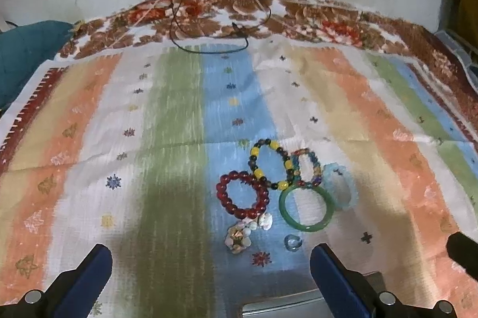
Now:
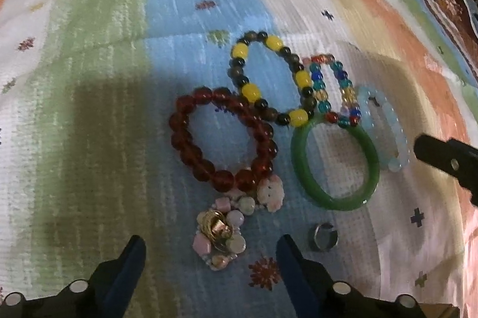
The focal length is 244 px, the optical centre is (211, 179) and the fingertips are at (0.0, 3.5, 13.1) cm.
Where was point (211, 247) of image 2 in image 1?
[233, 243]
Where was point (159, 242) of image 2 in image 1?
[208, 239]
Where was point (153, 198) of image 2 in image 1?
[207, 220]
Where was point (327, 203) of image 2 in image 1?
[298, 227]
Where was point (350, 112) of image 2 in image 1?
[314, 180]
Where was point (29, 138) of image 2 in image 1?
[140, 186]
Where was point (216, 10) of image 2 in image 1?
[243, 125]
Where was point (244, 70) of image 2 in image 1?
[256, 162]
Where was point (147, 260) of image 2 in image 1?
[201, 247]
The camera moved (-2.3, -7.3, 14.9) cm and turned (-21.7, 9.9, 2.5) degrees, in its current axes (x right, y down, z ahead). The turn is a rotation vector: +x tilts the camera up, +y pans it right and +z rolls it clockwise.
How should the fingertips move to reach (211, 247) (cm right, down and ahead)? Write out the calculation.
Match in image 1: (233, 243)
Lens distortion: small
Without the rotation = (233, 243) rotated by (21.7, -9.9, -2.5) degrees = (191, 149)
Shift in y = 149 − 247 = -98 px
Pixels from centre = 149 − 179 = -30 px
Depth = (focal length × move down − pixels from centre × move ahead) / shift = (244 × (-7.3) − (-30) × 14.9) / (-98) = (-1781.2 − (-447)) / (-98) = -1334.2 / (-98) = 13.6 cm
Right of the camera = (x − centre x) × depth / focal length = (211 − 211) × 13.6 / 244 = 0.0 cm
Down from the camera = (y − centre y) × depth / focal length = (247 − 179) × 13.6 / 244 = 3.8 cm
Offset = (right, down, depth) − fingertips = (0.0, 3.8, 13.6) − (0.0, 3.5, 13.1) = (0.0, 0.3, 0.5) cm
Would closing now pinch that exact spot? yes
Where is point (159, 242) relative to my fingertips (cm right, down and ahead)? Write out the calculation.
Match in image 1: (208, 239)
Lens distortion: small
Without the rotation = (208, 239) rotated by (21.7, -9.9, -2.5) degrees = (166, 146)
Shift in y = 146 − 242 = -96 px
Pixels from centre = 146 − 179 = -33 px
Depth = (focal length × move down − pixels from centre × move ahead) / shift = (244 × (-7.3) − (-33) × 14.9) / (-96) = (-1781.2 − (-491.7)) / (-96) = -1289.5 / (-96) = 13.4 cm
Right of the camera ≈ -3.0 cm
Down from the camera ≈ 3.6 cm
Offset = (right, down, depth) − fingertips = (-3.0, 3.6, 13.4) − (0.0, 3.5, 13.1) = (-3.0, 0.1, 0.3) cm
Would closing now pinch that exact spot? maybe
